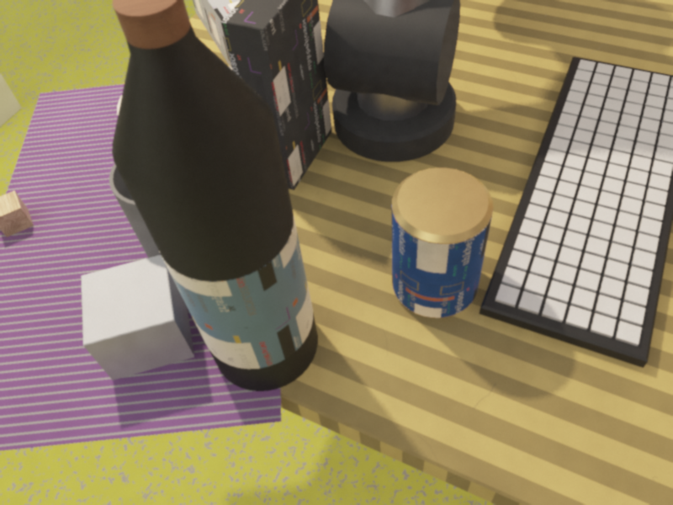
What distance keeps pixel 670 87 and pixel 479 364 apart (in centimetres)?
38.4

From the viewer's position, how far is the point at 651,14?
2.458 ft

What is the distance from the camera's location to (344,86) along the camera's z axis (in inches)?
23.30

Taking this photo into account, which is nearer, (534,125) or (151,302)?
(151,302)

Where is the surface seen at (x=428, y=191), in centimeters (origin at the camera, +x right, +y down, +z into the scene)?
(6.8, -4.5, 45.6)

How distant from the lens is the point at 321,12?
2.647 feet

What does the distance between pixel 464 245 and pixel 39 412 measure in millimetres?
360

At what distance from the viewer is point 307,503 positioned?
129.2 cm

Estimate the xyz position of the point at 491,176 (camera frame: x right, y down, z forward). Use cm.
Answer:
(15.4, -7.6, 60.9)

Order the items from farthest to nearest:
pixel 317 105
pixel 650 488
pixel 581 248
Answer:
pixel 317 105
pixel 581 248
pixel 650 488

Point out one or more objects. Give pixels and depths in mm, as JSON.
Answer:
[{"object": "keyboard", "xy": [594, 215], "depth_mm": 551}, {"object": "block", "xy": [13, 215], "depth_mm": 595}, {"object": "box", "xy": [135, 318], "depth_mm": 466}]

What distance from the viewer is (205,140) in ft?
0.967

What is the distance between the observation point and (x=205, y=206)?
12.30 inches

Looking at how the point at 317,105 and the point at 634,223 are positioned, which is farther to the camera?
the point at 317,105

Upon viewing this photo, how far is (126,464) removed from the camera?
137.2cm

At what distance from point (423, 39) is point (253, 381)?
0.324 meters

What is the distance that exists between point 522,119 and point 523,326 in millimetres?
258

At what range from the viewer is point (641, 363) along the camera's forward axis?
1.542 ft
